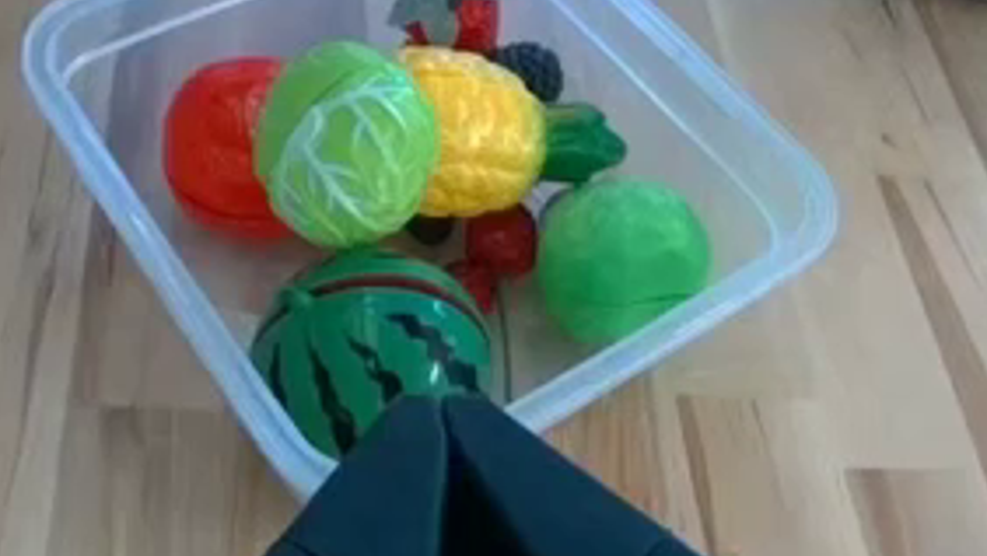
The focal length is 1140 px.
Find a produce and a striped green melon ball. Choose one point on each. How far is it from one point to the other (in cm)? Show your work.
Produce: pixel (621, 229), depth ~ 32.7 cm
Striped green melon ball: pixel (348, 127), depth ~ 28.4 cm
Offset across the image ~ 8.3 cm
Depth offset = 32.7 - 28.4 = 4.3 cm
Distance = sqrt(offset across the image**2 + depth offset**2) = sqrt(8.3**2 + 4.3**2) = 9.3 cm
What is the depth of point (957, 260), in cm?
40.1
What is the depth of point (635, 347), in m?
0.278
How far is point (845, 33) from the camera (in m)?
0.471
